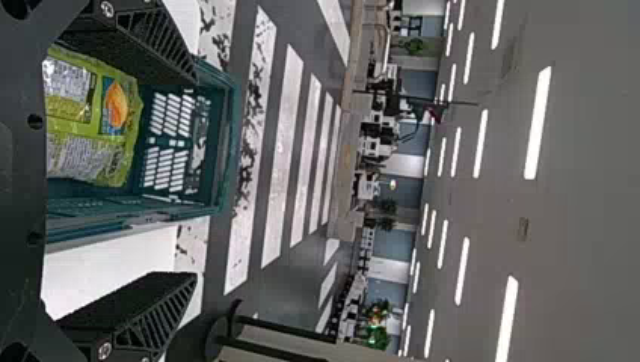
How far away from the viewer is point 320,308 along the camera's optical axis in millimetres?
7069

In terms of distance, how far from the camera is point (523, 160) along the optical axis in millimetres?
4005

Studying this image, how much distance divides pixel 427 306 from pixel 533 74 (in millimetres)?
6752

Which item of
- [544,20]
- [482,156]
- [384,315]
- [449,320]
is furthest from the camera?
[384,315]

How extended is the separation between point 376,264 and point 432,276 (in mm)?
5296

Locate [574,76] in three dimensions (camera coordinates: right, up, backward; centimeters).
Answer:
(241.0, 98.2, -307.4)

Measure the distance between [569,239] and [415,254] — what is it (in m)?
10.971

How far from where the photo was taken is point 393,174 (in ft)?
46.376

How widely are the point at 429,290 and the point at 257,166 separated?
780.5 centimetres

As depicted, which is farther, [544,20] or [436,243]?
[436,243]

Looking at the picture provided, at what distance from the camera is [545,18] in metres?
3.930

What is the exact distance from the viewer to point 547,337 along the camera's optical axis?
9.474ft

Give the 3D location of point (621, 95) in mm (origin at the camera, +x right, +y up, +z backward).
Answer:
(2222, 620, -2397)

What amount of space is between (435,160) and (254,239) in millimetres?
9843

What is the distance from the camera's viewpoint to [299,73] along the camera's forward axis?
11.937 feet

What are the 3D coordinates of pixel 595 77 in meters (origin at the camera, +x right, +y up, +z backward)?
(2.327, 0.863, -2.742)

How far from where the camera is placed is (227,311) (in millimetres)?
2637

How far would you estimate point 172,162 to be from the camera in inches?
20.33

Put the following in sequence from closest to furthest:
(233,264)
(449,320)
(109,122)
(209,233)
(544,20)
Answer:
(109,122) < (209,233) < (233,264) < (544,20) < (449,320)

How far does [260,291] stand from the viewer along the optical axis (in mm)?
3318

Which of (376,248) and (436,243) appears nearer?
(436,243)

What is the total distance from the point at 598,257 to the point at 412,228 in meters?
11.823

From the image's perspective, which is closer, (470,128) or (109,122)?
(109,122)
